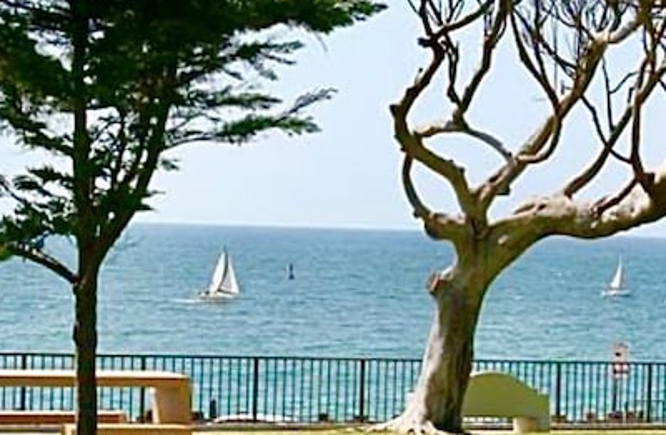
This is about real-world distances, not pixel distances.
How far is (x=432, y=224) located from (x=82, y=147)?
41.6 feet

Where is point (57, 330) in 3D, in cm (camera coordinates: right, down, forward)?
(-979, 402, 6379)

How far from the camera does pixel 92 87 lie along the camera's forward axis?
7.62m

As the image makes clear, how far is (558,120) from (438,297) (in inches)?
100

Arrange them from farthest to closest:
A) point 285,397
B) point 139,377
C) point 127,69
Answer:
point 285,397
point 139,377
point 127,69

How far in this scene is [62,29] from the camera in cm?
797

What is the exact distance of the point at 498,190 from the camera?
1996 cm

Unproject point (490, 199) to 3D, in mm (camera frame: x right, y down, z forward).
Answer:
(1744, -202, 20007)

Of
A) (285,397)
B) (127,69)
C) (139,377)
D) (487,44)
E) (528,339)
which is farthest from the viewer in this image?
(528,339)

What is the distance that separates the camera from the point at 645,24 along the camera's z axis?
57.0ft

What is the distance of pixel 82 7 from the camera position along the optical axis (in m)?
7.87

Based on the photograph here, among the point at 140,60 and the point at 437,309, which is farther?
the point at 437,309

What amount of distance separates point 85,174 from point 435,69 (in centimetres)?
1160

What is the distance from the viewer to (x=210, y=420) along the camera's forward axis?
22.4 m

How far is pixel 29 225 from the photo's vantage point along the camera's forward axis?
7966mm

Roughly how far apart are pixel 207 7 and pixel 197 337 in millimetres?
59684

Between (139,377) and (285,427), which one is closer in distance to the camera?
(139,377)

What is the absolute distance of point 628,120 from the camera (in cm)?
1858

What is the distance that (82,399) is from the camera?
822cm

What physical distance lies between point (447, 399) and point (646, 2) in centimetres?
540

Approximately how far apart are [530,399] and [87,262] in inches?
526

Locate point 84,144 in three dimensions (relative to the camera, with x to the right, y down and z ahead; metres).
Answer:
(-1.09, -0.32, 7.90)

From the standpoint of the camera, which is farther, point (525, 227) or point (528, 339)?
point (528, 339)
